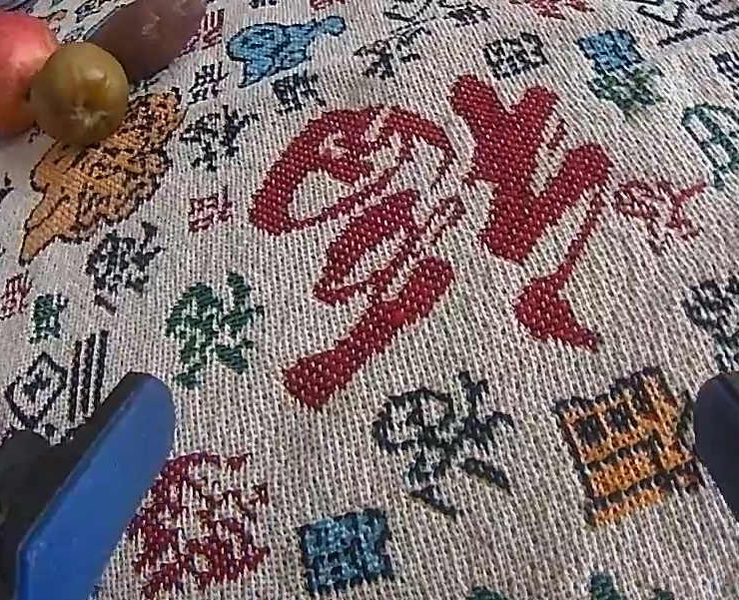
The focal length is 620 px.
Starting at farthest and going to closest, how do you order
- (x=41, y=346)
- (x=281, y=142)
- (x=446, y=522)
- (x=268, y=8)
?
(x=268, y=8)
(x=281, y=142)
(x=41, y=346)
(x=446, y=522)

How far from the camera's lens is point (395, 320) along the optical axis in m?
0.178

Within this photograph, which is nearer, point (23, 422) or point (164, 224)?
point (23, 422)

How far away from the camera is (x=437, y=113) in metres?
0.220

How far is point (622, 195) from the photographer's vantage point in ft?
0.586

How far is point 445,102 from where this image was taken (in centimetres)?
22.2

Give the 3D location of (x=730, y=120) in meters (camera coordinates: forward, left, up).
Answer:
(0.181, -0.125, 0.059)

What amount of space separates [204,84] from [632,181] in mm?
200

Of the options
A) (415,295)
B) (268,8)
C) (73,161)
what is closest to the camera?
(415,295)

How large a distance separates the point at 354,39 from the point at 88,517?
0.769 feet

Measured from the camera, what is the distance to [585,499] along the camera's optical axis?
13.7 centimetres

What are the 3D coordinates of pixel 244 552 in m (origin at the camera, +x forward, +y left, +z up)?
(0.152, 0.034, -0.068)

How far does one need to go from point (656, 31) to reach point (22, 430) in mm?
280

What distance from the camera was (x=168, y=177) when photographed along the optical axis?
0.792ft

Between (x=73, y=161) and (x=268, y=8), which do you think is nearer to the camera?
(x=73, y=161)

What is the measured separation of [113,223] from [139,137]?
52 mm

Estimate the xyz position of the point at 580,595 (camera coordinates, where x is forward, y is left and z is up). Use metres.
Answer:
(0.123, -0.045, -0.069)

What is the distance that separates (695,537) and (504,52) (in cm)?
18.9

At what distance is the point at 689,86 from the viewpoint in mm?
194

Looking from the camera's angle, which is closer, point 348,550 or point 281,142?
point 348,550

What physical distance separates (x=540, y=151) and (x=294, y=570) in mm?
151

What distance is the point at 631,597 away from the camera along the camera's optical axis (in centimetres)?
12.0

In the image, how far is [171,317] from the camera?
202mm
